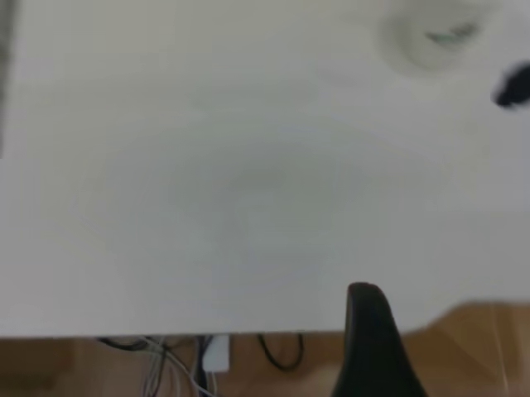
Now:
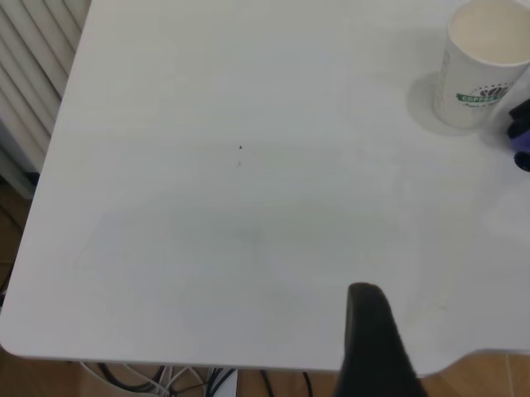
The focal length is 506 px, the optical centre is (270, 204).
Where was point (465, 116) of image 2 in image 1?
[439, 56]
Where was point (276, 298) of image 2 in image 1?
[257, 262]
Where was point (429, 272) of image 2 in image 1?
[409, 222]
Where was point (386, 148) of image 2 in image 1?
[359, 96]
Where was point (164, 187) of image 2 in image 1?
[131, 156]
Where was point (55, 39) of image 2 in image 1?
out of view
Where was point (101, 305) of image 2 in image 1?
[79, 285]
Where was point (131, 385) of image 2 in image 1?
[125, 344]
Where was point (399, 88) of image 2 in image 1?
[369, 30]
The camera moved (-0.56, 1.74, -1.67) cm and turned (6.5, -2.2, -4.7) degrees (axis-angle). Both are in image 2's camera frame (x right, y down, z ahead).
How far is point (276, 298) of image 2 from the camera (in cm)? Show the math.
In image 1: (257, 262)
Lens distortion: small
With the camera's turn undone = (257, 262) rotated by (-6.5, 2.2, 4.7) degrees = (269, 321)
Disparity in y = 321 - 298 = 23 px
Pixels from centre = 321 - 204 = 117 px
Depth = (focal length * move down - pixels from centre * move ahead) / disparity = (506 * 1.74 - 117 * (-1.67)) / 23 = (880.44 - (-195.39)) / 23 = 1075.83 / 23 = 46.8 cm
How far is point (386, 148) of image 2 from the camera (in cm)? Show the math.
In image 1: (359, 96)
Lens distortion: small
With the camera's turn undone = (359, 96) rotated by (-6.5, 2.2, 4.7) degrees = (384, 163)
Disparity in y = 163 - 148 = 15 px
Pixels from centre = 163 - 204 = -41 px
Depth = (focal length * move down - pixels from centre * move ahead) / disparity = (506 * 1.74 - (-41) * (-1.67)) / 15 = (880.44 - 68.47) / 15 = 811.97 / 15 = 54.1 cm
